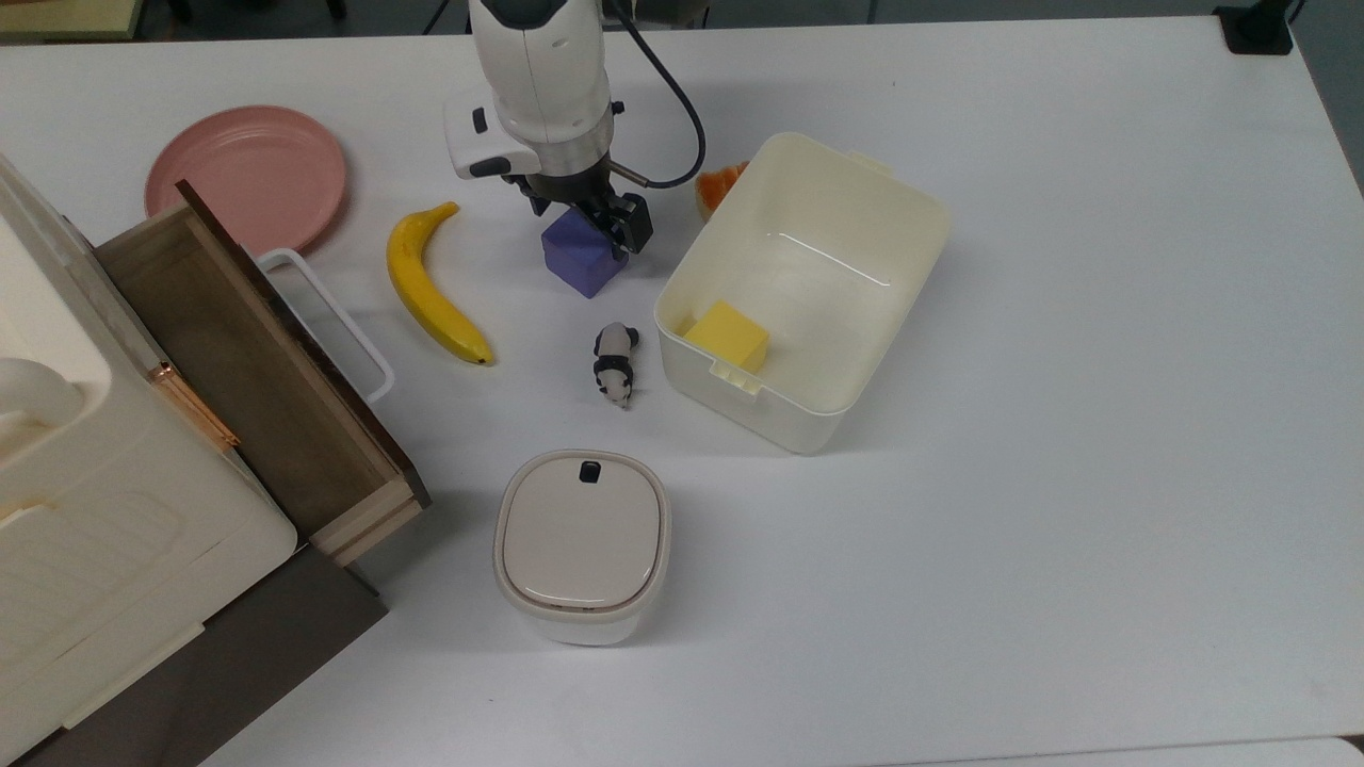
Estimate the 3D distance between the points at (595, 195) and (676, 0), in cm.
18.5
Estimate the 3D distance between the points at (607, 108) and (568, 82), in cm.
7.3
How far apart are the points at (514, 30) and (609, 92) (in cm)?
12.9
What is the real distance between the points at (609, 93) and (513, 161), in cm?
9.0
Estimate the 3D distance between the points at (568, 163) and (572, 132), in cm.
3.7
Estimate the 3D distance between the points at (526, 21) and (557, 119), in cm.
9.6
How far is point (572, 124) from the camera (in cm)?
68.9
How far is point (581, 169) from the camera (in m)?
0.75
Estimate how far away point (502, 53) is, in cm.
61.4
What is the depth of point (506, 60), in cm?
61.8
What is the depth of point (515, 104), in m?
0.67
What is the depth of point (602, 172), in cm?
78.3
